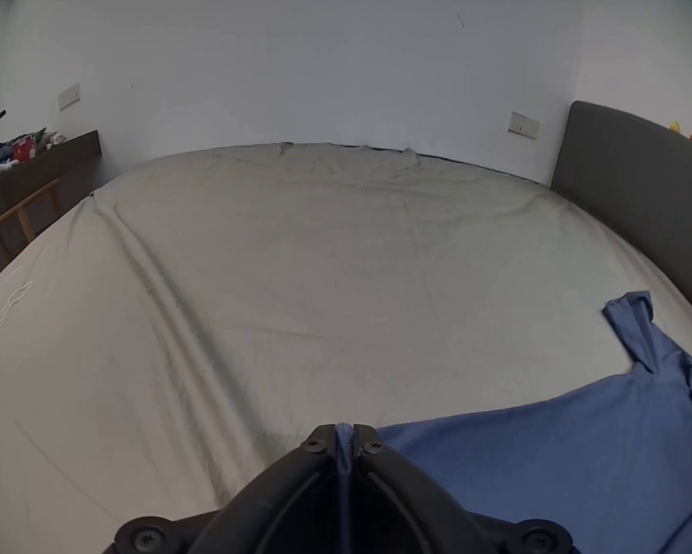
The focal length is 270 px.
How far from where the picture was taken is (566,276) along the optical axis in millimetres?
378

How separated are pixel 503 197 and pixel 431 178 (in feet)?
0.731

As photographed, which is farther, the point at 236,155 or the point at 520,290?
the point at 236,155

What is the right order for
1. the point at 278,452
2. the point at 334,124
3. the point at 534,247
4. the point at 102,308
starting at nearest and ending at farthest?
1. the point at 278,452
2. the point at 102,308
3. the point at 534,247
4. the point at 334,124

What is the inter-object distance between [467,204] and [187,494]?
26.67 inches

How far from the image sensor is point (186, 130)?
0.948 metres

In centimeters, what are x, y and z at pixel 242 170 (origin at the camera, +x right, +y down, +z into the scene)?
(-28.1, -29.9, 69.0)

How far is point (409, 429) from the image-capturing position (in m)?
0.168

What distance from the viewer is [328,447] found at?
0.081 m

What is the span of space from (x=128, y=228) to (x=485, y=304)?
59.7 cm

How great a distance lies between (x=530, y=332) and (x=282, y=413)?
27.4cm

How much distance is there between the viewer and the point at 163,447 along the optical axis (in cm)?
13.9

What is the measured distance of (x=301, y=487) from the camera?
2.35 inches

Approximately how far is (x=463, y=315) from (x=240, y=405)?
234mm

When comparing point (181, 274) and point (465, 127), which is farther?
point (465, 127)

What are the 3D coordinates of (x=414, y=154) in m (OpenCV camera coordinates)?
(0.269, -0.493, 1.009)

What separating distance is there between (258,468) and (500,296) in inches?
12.57

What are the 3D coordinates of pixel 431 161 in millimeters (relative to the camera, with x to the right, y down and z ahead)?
(325, -448, 969)

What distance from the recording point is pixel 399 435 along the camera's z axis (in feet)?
0.529

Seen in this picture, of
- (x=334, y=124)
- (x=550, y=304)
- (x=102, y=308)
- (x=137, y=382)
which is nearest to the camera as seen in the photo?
(x=137, y=382)

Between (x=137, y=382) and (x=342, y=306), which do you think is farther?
(x=342, y=306)

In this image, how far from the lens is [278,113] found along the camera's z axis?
37.95 inches

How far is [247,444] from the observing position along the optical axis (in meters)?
0.153
